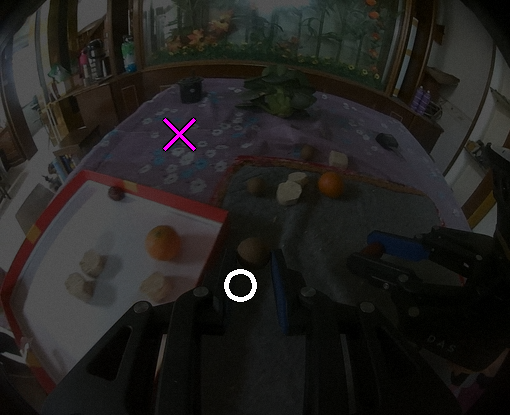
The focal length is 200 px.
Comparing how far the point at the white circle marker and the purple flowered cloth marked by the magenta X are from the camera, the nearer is the point at the white circle marker.
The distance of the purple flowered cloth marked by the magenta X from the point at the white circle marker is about 299 millimeters.
